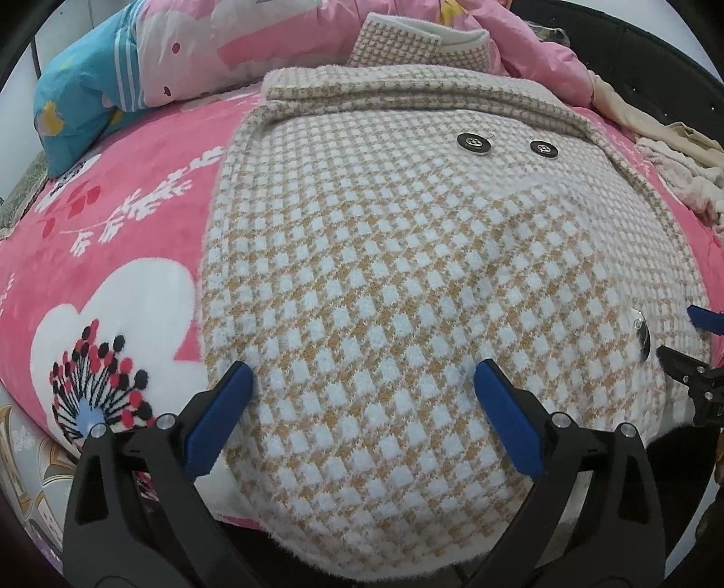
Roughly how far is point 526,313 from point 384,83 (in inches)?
8.99

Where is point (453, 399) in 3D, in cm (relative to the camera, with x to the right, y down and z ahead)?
(3.4, 4.2, 9.5)

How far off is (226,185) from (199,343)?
100 mm

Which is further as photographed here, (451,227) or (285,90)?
(285,90)

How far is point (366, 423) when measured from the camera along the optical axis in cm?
9.3

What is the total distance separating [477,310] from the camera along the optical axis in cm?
10.8

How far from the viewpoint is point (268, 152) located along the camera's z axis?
0.18 m

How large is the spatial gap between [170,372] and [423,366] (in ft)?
0.39

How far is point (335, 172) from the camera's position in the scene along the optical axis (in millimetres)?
158

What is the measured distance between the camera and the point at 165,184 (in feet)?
0.62

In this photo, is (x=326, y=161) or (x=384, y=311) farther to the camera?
(x=326, y=161)

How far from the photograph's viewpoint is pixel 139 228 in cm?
15.9

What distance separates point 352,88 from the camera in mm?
206

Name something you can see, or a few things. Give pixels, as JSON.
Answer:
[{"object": "pink flowered blanket", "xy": [113, 235]}, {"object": "pink quilt", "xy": [204, 45]}, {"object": "blue pillow", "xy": [77, 104]}]

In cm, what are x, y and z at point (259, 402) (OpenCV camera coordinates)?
(-4.0, 4.4, 9.6)

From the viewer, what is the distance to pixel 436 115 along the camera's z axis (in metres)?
0.21

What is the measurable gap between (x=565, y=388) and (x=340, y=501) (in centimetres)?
10.3

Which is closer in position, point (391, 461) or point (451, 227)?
point (391, 461)
